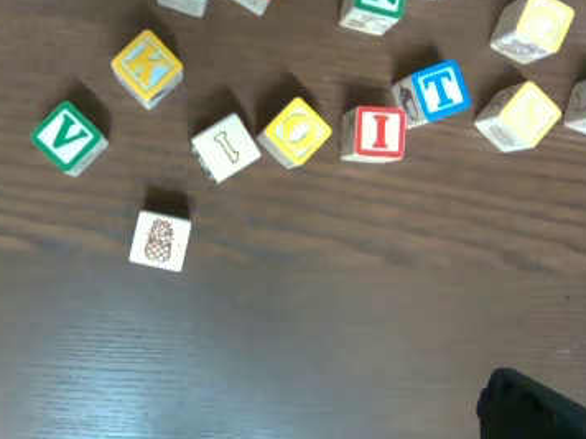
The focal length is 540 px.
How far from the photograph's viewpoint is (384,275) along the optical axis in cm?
35.8

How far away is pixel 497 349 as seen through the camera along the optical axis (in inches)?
14.80

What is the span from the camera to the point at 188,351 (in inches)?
13.03

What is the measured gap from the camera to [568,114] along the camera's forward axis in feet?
1.246

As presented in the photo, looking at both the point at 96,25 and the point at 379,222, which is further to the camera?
the point at 379,222

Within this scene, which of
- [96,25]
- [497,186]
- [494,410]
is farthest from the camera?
[497,186]

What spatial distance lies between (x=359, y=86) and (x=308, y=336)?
16.4cm

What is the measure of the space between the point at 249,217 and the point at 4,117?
163mm

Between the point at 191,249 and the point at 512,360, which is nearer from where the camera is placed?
the point at 191,249

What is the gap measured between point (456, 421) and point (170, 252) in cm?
22.2

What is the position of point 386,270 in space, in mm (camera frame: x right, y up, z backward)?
(58, -33, -358)

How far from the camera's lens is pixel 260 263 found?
0.340 metres

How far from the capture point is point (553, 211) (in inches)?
15.06

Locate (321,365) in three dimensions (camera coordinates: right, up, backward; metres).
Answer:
(0.017, -0.094, -0.350)

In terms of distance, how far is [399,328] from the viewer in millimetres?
361

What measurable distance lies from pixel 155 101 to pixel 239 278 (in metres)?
0.121

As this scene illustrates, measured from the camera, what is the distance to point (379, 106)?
1.164 ft

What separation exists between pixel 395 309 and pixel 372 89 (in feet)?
0.470

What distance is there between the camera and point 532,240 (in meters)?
0.380

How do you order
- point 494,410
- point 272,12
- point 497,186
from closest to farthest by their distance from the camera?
1. point 494,410
2. point 272,12
3. point 497,186

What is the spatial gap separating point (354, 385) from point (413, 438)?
0.054m

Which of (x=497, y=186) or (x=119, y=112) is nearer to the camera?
(x=119, y=112)

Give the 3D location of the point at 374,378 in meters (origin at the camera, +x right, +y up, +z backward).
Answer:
(0.051, -0.103, -0.358)
